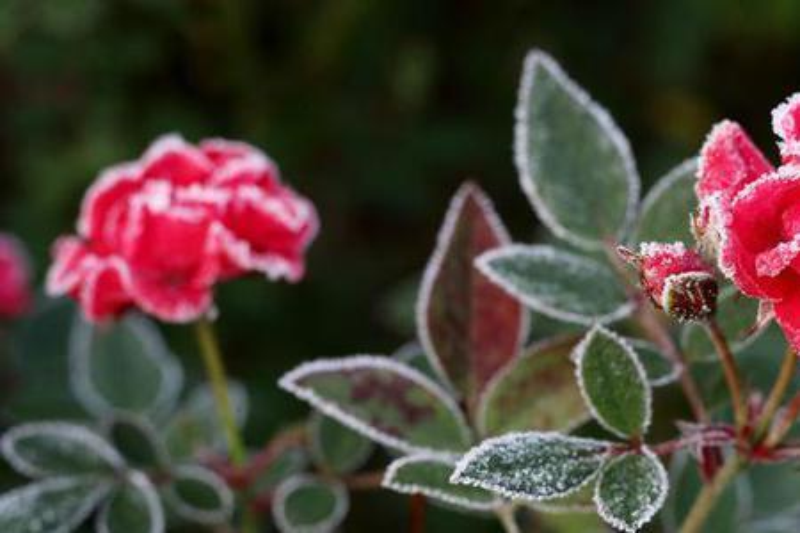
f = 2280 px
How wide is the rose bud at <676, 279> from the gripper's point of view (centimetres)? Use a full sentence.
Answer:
The real width of the rose bud at <676, 279> is roughly 1.1 cm.
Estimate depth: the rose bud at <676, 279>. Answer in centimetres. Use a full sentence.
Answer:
From the viewpoint of this photo, the rose bud at <676, 279> is 36.3 cm away.
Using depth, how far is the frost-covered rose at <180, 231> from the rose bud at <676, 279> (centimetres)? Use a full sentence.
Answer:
As the crow flies, the frost-covered rose at <180, 231> to the rose bud at <676, 279> is 12.5 cm.
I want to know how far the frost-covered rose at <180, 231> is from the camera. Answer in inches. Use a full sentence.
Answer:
The frost-covered rose at <180, 231> sits 17.8 in from the camera.
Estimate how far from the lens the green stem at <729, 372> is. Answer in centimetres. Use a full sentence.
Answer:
The depth of the green stem at <729, 372> is 38.9 cm.
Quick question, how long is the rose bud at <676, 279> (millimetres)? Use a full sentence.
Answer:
The physical length of the rose bud at <676, 279> comes to roughly 18 mm.
